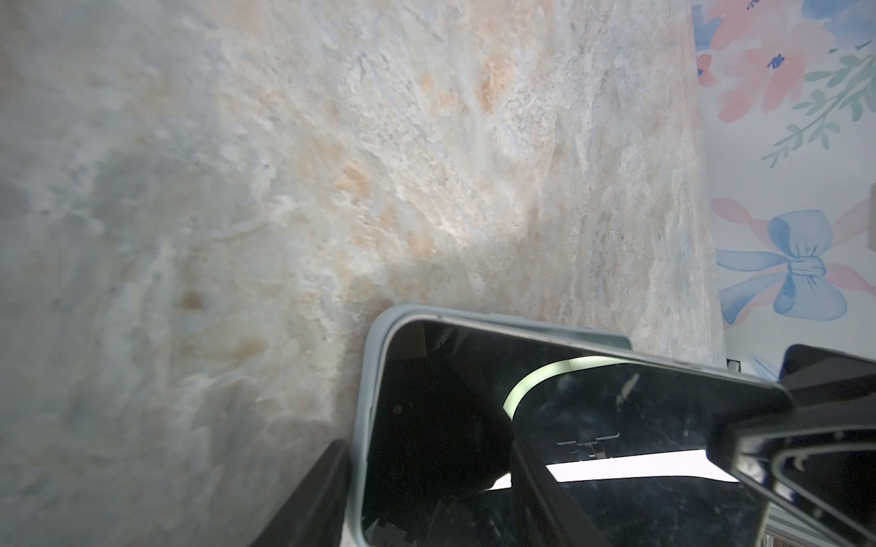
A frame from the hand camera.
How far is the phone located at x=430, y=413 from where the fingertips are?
1.2 centimetres from the fingertips.
